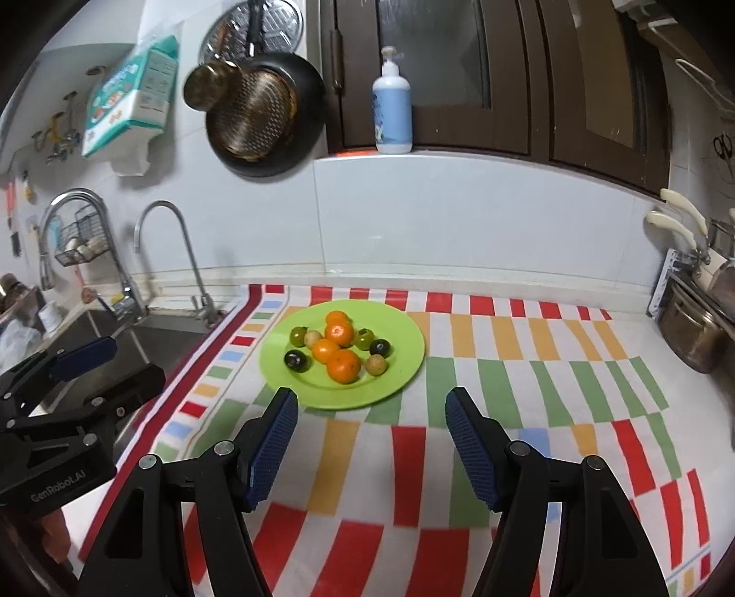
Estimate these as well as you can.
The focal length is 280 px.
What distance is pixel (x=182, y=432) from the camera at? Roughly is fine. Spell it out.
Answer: two hundred sixty-five millimetres
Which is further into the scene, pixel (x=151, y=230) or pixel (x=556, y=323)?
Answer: pixel (x=151, y=230)
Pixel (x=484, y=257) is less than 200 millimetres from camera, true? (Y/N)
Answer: N
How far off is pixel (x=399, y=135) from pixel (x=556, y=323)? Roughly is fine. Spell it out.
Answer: four hundred millimetres
